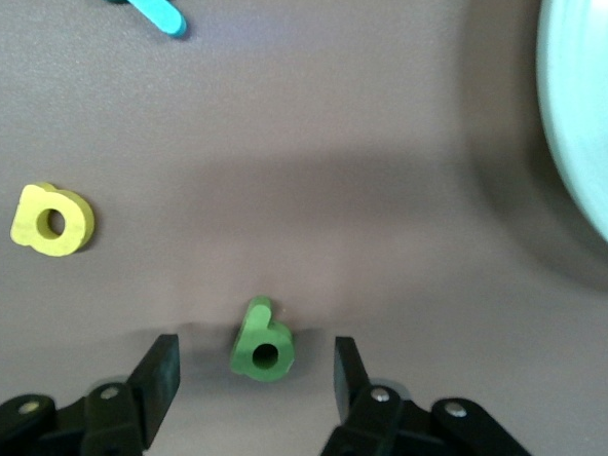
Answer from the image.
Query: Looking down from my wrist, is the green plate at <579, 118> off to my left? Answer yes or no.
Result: No
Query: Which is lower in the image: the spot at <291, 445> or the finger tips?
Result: The spot at <291, 445>
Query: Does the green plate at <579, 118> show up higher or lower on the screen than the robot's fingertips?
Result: Higher
